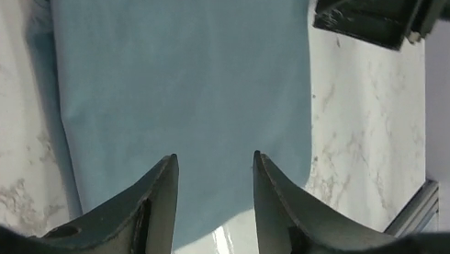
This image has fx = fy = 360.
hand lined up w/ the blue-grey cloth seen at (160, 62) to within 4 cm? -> No.
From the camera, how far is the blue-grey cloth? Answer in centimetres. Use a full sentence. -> The blue-grey cloth appears at a camera distance of 26.8 cm.
